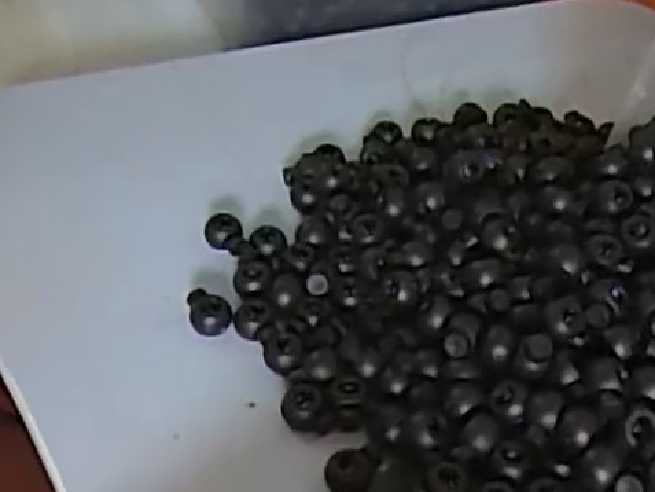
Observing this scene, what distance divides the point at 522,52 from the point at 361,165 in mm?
187

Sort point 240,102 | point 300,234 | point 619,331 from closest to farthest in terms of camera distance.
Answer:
1. point 619,331
2. point 300,234
3. point 240,102

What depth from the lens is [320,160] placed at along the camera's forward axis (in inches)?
18.17

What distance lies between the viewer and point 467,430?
34.4cm

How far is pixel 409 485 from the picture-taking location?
0.333 meters

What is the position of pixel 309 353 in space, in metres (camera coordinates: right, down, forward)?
(-0.007, 0.044, 0.380)

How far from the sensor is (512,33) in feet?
1.979

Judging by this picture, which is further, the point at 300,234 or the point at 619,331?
the point at 300,234

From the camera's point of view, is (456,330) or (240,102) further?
(240,102)

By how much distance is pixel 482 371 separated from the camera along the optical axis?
35.9cm

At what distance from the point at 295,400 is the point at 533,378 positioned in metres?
0.093

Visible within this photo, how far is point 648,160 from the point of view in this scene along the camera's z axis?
41.4 cm

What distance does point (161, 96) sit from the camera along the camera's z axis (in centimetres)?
52.2

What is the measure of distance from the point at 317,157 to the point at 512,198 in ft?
0.327

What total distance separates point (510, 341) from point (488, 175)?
0.114 meters

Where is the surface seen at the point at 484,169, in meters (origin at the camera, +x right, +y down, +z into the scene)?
(0.077, -0.038, 0.449)

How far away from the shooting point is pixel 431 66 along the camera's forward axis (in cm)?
57.7

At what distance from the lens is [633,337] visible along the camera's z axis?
14.25 inches

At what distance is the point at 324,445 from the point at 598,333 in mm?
116

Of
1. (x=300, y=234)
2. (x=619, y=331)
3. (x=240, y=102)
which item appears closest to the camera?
(x=619, y=331)

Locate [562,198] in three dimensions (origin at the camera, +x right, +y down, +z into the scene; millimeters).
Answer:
(107, -22, 412)

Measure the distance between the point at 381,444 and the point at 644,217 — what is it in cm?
15.2
